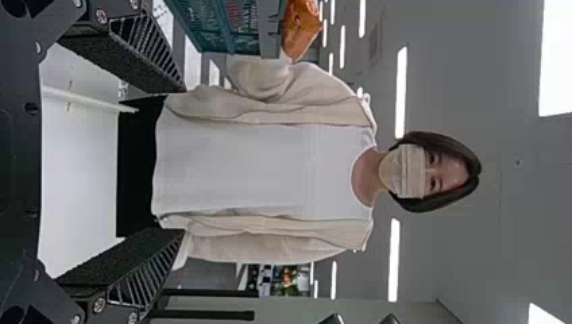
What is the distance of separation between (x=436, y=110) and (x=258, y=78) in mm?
3001

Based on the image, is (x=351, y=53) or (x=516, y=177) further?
(x=351, y=53)

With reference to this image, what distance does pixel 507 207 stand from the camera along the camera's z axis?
2.092m

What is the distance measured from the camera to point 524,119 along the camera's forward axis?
1.988 metres

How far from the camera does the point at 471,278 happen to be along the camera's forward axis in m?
2.444

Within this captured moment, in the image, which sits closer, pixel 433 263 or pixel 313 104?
pixel 313 104

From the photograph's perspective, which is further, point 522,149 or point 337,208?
point 522,149

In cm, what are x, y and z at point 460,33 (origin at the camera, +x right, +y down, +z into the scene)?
(166.3, -121.8, 276.4)

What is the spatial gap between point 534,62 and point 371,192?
1.952 m

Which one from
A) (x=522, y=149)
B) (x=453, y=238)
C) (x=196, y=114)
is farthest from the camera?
(x=453, y=238)

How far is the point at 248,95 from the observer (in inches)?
29.34

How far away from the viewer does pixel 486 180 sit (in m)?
2.325

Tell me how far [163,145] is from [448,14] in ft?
11.020

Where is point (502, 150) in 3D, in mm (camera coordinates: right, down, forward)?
(1617, -76, 2167)

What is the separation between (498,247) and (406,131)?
2030 millimetres

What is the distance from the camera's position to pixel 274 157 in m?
0.728

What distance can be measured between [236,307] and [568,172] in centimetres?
269.8

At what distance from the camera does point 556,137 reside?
1.739 metres

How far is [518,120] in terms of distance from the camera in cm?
203.1

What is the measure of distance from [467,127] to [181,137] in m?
2.681

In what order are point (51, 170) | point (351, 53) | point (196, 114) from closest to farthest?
point (51, 170)
point (196, 114)
point (351, 53)

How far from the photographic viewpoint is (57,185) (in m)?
0.460

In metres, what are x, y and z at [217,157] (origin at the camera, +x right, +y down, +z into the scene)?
(-0.165, -0.008, 0.709)
